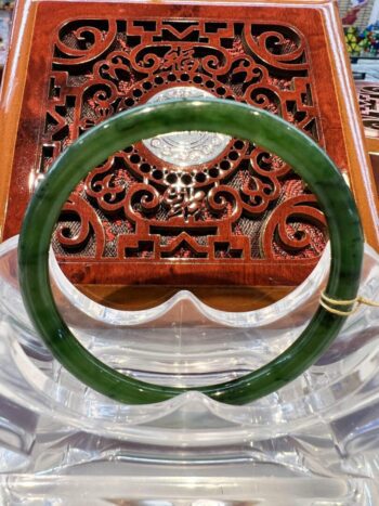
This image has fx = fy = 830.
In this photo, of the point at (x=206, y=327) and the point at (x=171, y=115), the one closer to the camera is the point at (x=171, y=115).
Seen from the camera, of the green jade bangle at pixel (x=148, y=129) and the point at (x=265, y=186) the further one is the point at (x=265, y=186).
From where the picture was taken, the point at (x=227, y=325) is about 21.8 cm away.
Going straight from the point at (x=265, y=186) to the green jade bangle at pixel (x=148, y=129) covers 8.8 cm.
